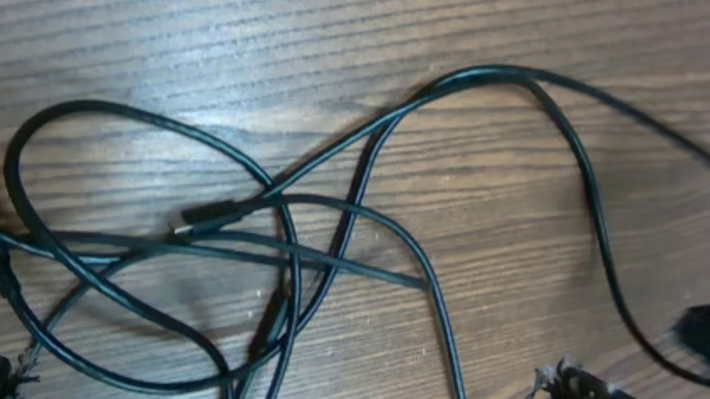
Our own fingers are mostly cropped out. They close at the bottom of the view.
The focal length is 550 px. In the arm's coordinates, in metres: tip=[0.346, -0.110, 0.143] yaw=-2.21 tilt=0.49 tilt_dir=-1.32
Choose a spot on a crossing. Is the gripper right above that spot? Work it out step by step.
Crossing: pixel (276, 198)
Where the gripper would land: (175, 249)
Error right in the image ~ 0.045 m
Error up in the image ~ 0.022 m
Image right, in the arm's axes = (cos(yaw), sin(yaw)) = (cos(-2.21), sin(-2.21)) = (-0.597, -0.803)
Image up, in the arm's axes = (-sin(yaw), cos(yaw)) = (0.803, -0.597)
Move = error right * image right + error up * image up = 0.045 * (-0.597, -0.803) + 0.022 * (0.803, -0.597) = (-0.009, -0.049) m
Goal = tip + move = (0.346, -0.110) + (-0.009, -0.049) = (0.337, -0.159) m
Length of the move = sqrt((-0.009)**2 + (-0.049)**2) = 0.050 m
Lined up (within 0.02 m)? 0.050 >= 0.02, so no
